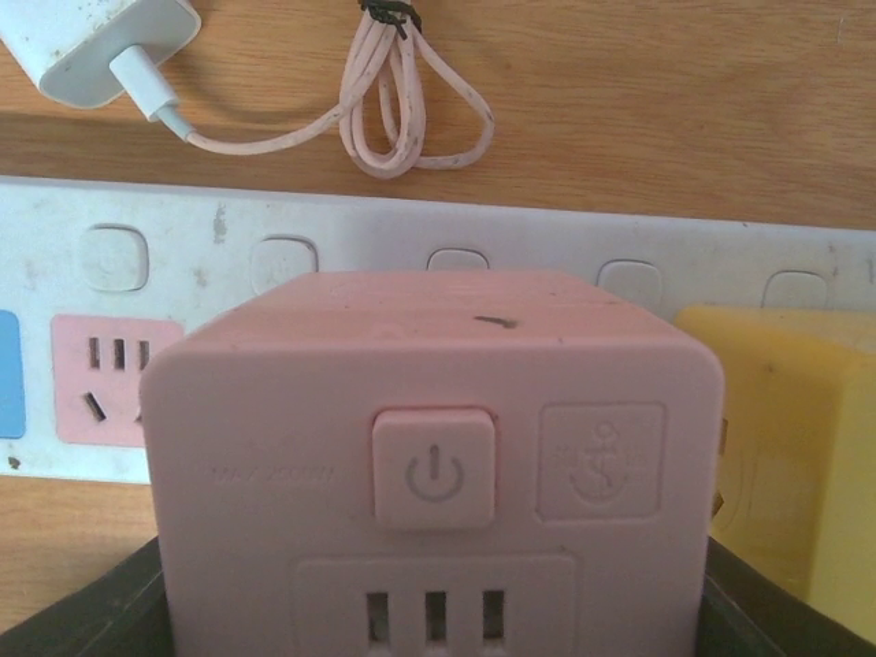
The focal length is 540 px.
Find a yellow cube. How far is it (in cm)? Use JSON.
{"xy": [780, 452], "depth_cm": 8.7}
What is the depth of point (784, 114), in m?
0.153
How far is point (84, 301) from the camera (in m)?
0.132
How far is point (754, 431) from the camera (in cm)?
9.3
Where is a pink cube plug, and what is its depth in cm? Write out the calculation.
Location: (431, 411)
Edge pixels: (149, 464), (715, 464)
Span in pixels = 715 - 149 = 566 px
Real span ≈ 5.7 cm
Depth = focal length · real span / span in pixels = 540 · 5.7 / 566 = 5.4 cm
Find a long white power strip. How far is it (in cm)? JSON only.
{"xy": [342, 247], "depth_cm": 13.0}
